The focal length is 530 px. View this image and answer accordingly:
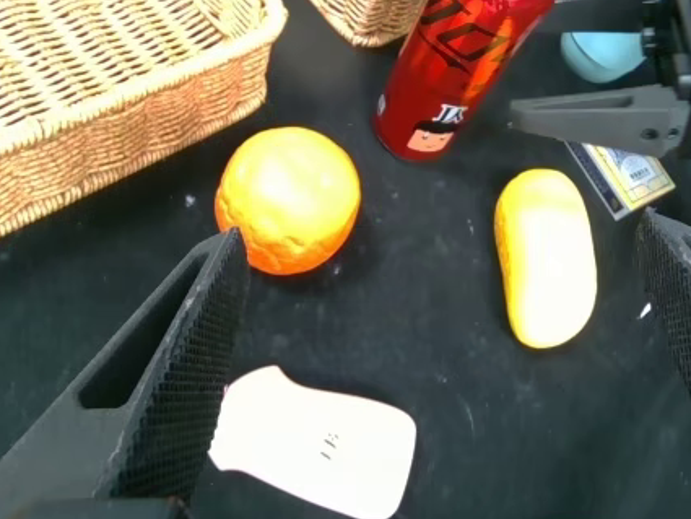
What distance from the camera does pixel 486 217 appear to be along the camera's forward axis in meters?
0.358

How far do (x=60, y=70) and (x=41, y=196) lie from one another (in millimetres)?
85

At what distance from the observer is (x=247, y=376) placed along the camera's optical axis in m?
0.257

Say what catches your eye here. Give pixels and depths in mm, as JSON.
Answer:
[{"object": "pink bottle", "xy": [321, 441], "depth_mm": 246}]

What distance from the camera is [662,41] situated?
10.64 inches

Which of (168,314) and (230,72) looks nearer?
(168,314)

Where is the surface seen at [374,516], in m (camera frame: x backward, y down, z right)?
(-0.242, 0.118, 0.014)

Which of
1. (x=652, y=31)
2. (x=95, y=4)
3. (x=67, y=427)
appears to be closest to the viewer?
(x=67, y=427)

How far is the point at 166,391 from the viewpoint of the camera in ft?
0.278

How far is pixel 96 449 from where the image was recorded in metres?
0.073

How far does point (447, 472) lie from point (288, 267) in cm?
14.2

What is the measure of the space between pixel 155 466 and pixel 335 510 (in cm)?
18.2

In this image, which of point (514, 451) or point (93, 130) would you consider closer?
point (93, 130)

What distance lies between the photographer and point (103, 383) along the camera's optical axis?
0.084 m

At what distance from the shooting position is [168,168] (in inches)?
12.19

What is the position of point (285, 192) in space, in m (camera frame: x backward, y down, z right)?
(-0.249, -0.031, -0.027)

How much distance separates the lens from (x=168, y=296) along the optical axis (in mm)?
99

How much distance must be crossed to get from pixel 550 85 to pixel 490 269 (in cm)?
19.2
